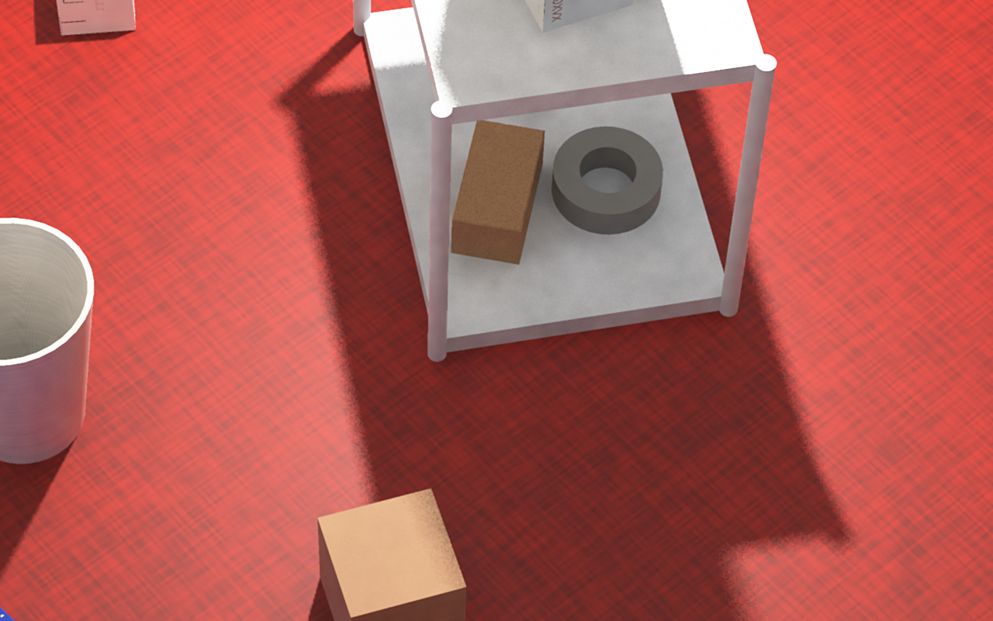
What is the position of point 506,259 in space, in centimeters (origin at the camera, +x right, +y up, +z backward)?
(0.5, 2.8, -174.2)

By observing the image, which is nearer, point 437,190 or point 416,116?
point 437,190

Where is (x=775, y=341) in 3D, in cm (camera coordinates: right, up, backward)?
(15.3, -1.7, -173.7)

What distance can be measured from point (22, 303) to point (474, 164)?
26.0 centimetres

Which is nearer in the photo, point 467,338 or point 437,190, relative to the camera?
point 437,190

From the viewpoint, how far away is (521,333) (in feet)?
5.664

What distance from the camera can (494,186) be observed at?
1735 mm

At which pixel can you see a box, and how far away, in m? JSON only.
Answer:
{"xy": [497, 192], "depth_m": 1.733}

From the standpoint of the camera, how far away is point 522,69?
1.564 metres

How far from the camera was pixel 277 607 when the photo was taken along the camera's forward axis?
163.4 centimetres

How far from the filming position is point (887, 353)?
5.689 feet

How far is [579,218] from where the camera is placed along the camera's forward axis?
1753 mm

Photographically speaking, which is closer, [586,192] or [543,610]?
[543,610]

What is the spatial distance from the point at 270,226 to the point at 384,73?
0.119 m

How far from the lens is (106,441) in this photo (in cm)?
168.8

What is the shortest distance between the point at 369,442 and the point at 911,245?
330mm

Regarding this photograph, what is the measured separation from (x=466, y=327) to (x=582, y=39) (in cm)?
21.2

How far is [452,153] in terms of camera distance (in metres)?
1.788
